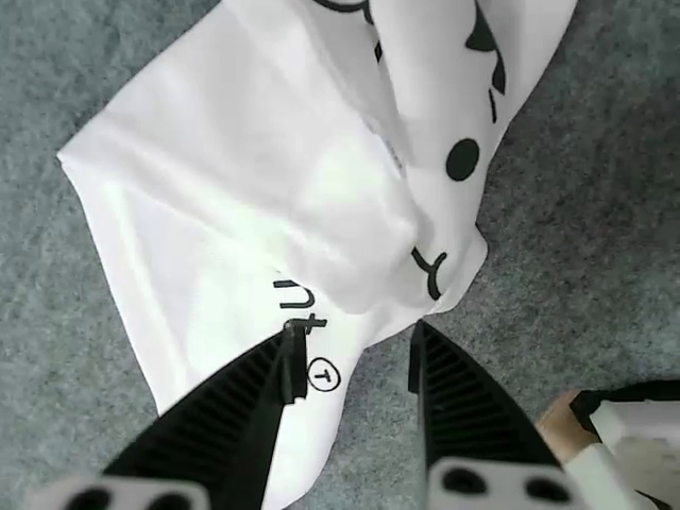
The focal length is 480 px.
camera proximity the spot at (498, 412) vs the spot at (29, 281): spot at (498, 412)
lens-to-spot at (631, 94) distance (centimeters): 15
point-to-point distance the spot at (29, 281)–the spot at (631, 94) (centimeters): 23
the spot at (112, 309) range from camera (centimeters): 20
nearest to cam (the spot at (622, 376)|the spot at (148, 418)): spot at (622, 376)
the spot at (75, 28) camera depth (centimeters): 16
